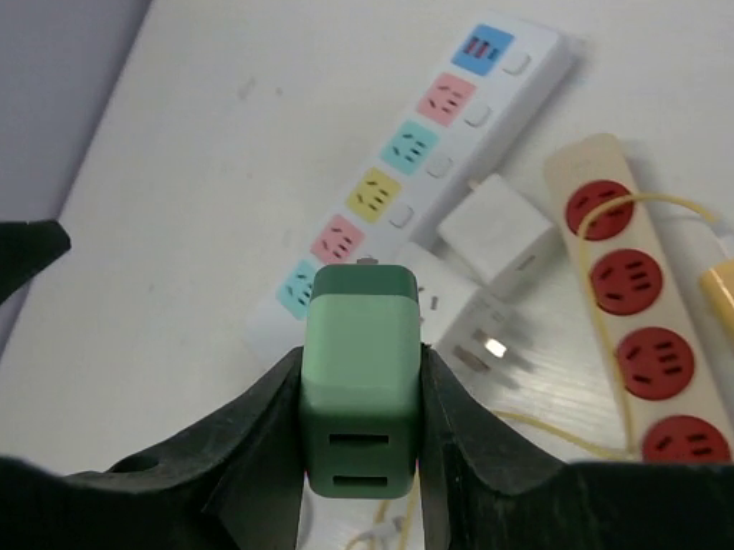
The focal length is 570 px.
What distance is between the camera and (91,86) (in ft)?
2.335

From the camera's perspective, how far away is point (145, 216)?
59.4 centimetres

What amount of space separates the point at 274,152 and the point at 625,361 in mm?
357

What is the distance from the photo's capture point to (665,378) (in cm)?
26.5

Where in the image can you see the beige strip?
[631, 310]

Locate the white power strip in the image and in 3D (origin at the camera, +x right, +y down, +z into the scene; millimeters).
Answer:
(409, 165), at (29, -75, 391)

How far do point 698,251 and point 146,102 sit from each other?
0.601 m

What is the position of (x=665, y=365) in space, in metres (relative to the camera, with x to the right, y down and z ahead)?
(0.145, 0.044, 0.266)

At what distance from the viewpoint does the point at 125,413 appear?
510 millimetres

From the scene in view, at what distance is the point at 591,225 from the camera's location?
309 millimetres

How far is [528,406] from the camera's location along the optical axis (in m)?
0.325

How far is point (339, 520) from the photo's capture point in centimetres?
9.2

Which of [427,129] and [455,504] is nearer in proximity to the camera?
[455,504]

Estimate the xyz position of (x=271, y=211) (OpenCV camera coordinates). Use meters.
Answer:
(-0.082, -0.055, 0.494)

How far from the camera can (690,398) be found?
0.848ft

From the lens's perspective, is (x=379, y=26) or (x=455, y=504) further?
(x=379, y=26)

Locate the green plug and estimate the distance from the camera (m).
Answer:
(361, 381), 0.115 m

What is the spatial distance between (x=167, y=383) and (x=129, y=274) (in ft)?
0.462

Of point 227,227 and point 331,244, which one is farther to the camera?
point 227,227

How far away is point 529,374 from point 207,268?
1.018ft
